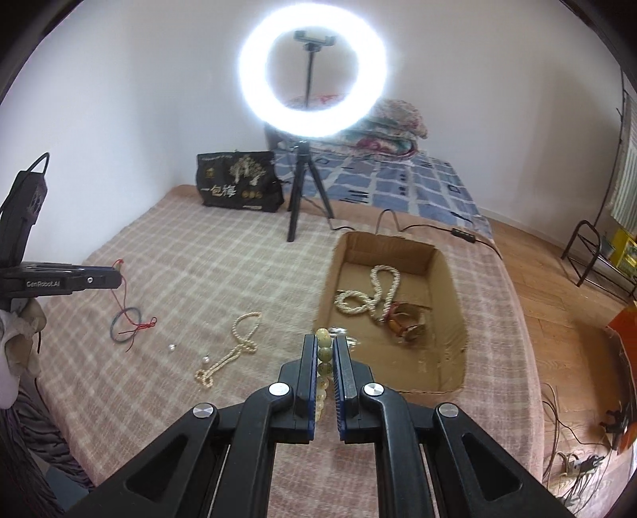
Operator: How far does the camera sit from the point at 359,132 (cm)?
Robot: roughly 101.3 cm
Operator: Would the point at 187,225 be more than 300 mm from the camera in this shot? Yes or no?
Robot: yes
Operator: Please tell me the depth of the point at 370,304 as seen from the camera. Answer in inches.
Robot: roughly 13.3 in
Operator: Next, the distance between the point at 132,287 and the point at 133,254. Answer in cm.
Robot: roughly 12.2 cm
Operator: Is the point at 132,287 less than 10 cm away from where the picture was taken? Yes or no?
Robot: no
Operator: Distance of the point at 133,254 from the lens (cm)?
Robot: roughly 43.2 cm
